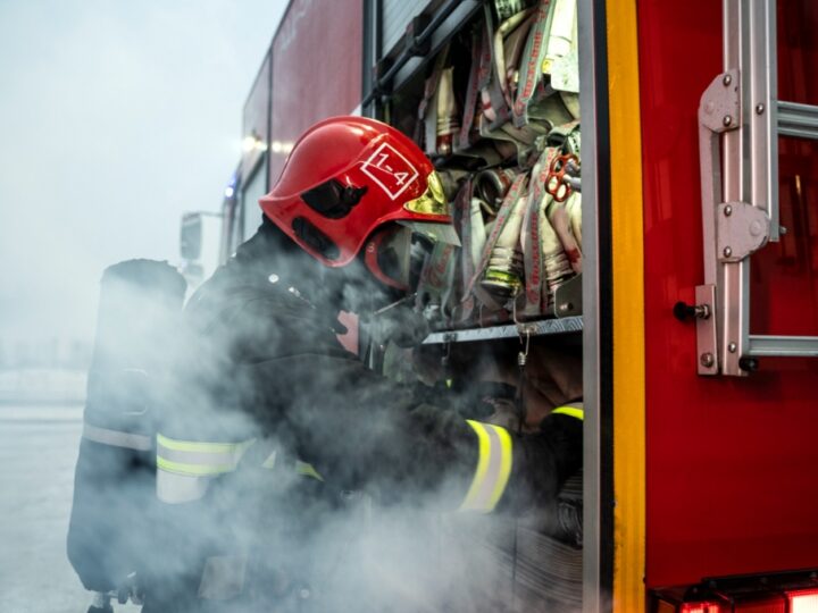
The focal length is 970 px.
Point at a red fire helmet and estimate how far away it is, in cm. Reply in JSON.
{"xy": [355, 190], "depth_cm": 172.7}
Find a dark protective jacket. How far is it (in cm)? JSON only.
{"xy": [314, 433], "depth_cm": 142.6}
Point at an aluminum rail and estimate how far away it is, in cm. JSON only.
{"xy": [508, 330], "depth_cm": 175.8}
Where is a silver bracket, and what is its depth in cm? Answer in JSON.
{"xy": [707, 330], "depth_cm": 119.0}
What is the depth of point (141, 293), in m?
1.711
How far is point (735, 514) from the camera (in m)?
1.212
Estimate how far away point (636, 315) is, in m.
1.188
